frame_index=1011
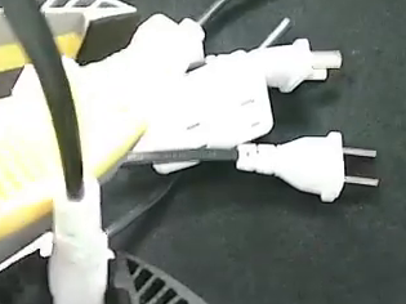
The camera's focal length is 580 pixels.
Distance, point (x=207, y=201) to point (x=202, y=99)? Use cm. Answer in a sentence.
As the crow flies, point (x=207, y=201) to point (x=202, y=99) is 4.1 centimeters.
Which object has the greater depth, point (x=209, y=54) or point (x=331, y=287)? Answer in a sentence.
When point (x=209, y=54) and point (x=331, y=287) are compared by camera distance, the farther is point (x=209, y=54).
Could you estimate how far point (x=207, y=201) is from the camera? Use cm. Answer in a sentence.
The range from the camera to point (x=207, y=201) is 23.0 centimeters.
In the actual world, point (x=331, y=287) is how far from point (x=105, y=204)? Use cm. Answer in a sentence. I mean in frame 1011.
The straight-line distance between point (x=331, y=287) and point (x=105, y=204) is 9.1 centimeters.
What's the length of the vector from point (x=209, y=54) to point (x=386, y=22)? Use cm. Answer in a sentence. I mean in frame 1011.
distance from point (x=209, y=54) to point (x=386, y=22) is roughly 7.2 centimeters
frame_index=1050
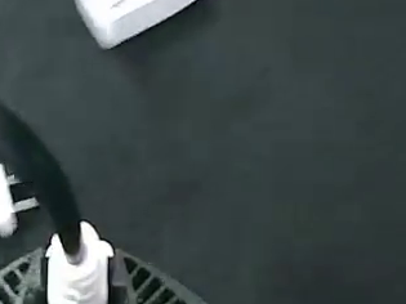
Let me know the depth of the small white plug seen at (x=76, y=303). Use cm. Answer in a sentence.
The depth of the small white plug seen at (x=76, y=303) is 11.8 centimeters.
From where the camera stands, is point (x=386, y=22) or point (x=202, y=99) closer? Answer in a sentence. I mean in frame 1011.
Of point (x=386, y=22) and point (x=202, y=99), the shallower in depth is point (x=202, y=99).
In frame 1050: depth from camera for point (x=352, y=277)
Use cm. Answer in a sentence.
In camera coordinates, point (x=352, y=277) has a depth of 21.0 centimeters.
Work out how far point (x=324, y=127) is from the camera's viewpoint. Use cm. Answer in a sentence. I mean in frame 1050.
From where the picture was taken, point (x=324, y=127) is about 23.4 centimeters away.
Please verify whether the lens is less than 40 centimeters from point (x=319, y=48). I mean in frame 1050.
yes
